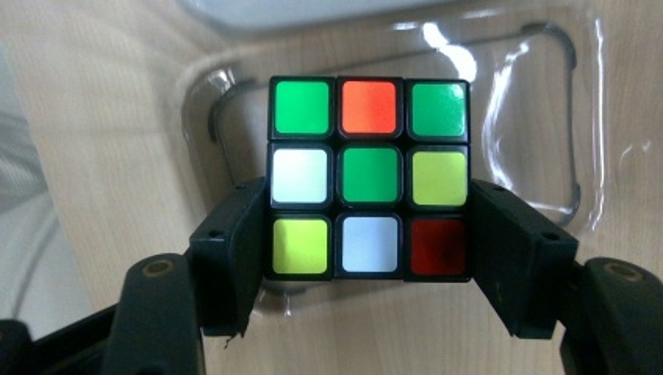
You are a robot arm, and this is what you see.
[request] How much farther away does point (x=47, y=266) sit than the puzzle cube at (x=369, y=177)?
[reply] roughly 11.9 cm
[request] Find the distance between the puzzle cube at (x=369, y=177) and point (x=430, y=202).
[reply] roughly 1.7 cm
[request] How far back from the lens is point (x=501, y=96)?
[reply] roughly 16.1 cm
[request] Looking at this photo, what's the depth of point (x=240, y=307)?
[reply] roughly 7.3 cm
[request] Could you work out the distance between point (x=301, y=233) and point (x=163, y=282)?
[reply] roughly 3.5 cm
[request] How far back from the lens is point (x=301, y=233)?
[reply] roughly 8.8 cm
